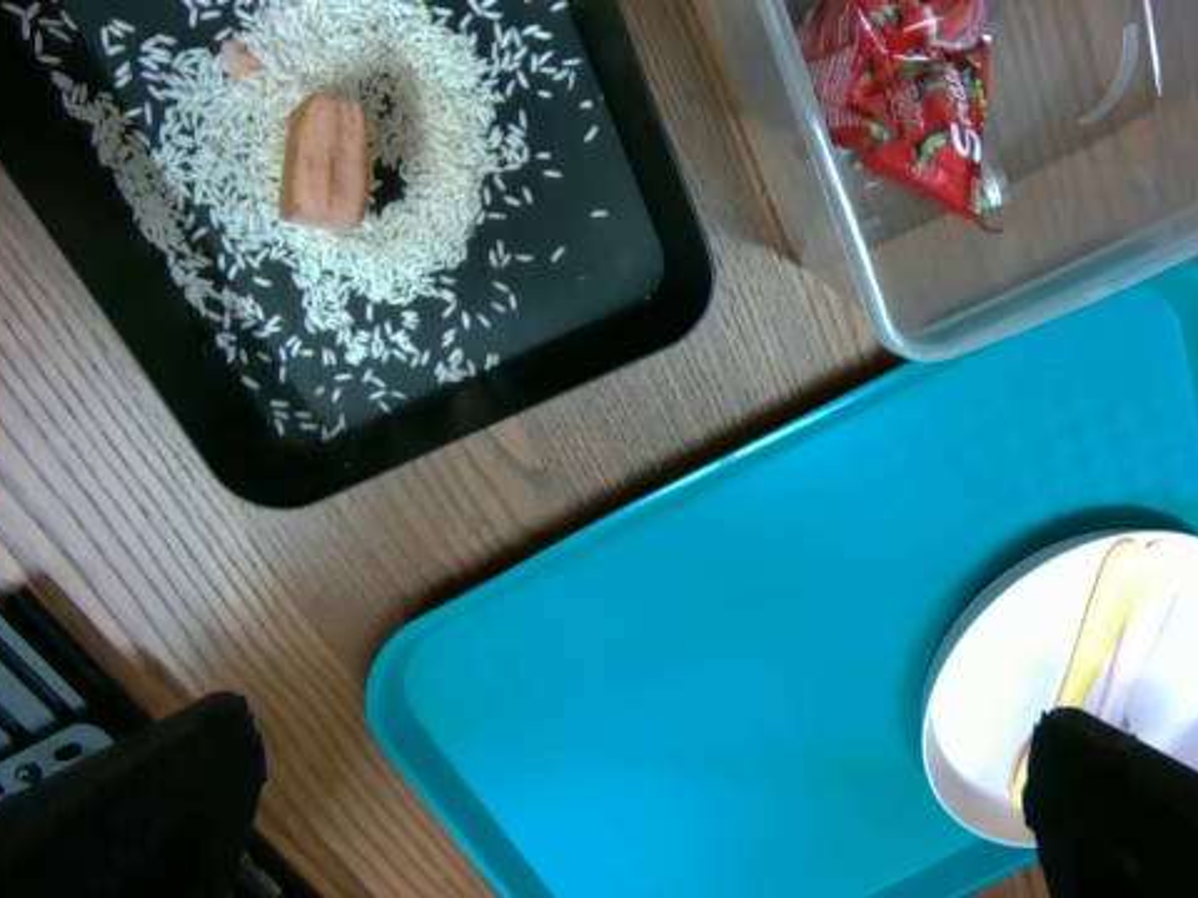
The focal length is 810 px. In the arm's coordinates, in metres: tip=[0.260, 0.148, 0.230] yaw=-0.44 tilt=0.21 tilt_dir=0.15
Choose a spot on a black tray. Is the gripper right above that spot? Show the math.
Black tray: pixel (585, 335)
Where the gripper would land: (541, 336)
Error right in the image ~ 0.017 m
Error up in the image ~ 0.000 m
Image right, in the arm's axes = (cos(yaw), sin(yaw)) = (cos(-0.44), sin(-0.44)) = (0.905, -0.426)
Image up, in the arm's axes = (-sin(yaw), cos(yaw)) = (0.426, 0.905)
Move = error right * image right + error up * image up = 0.017 * (0.905, -0.426) + 0.000 * (0.426, 0.905) = (0.015, -0.007) m
Goal = tip + move = (0.260, 0.148) + (0.015, -0.007) = (0.275, 0.141) m
Length of the move = sqrt(0.015**2 + (-0.007)**2) = 0.017 m
Lined up (within 0.02 m)? 0.017 < 0.02, so yes
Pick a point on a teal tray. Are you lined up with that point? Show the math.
Teal tray: pixel (647, 709)
Where the gripper would land: (541, 336)
Error right in the image ~ 0.045 m
Error up in the image ~ -0.179 m
Image right, in the arm's axes = (cos(yaw), sin(yaw)) = (cos(-0.44), sin(-0.44)) = (0.905, -0.426)
Image up, in the arm's axes = (-sin(yaw), cos(yaw)) = (0.426, 0.905)
Move = error right * image right + error up * image up = 0.045 * (0.905, -0.426) + (-0.179) * (0.426, 0.905) = (-0.036, -0.181) m
Goal = tip + move = (0.260, 0.148) + (-0.036, -0.181) = (0.224, -0.033) m
Length of the move = sqrt((-0.036)**2 + (-0.181)**2) = 0.185 m
Lined up (within 0.02 m)? 0.185 >= 0.02, so no
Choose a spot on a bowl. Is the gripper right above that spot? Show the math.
Bowl: pixel (1002, 657)
Where the gripper would land: (541, 336)
Error right in the image ~ 0.222 m
Error up in the image ~ -0.164 m
Image right, in the arm's axes = (cos(yaw), sin(yaw)) = (cos(-0.44), sin(-0.44)) = (0.905, -0.426)
Image up, in the arm's axes = (-sin(yaw), cos(yaw)) = (0.426, 0.905)
Move = error right * image right + error up * image up = 0.222 * (0.905, -0.426) + (-0.164) * (0.426, 0.905) = (0.131, -0.243) m
Goal = tip + move = (0.260, 0.148) + (0.131, -0.243) = (0.391, -0.095) m
Length of the move = sqrt(0.131**2 + (-0.243)**2) = 0.276 m
Lined up (within 0.02 m)? 0.276 >= 0.02, so no
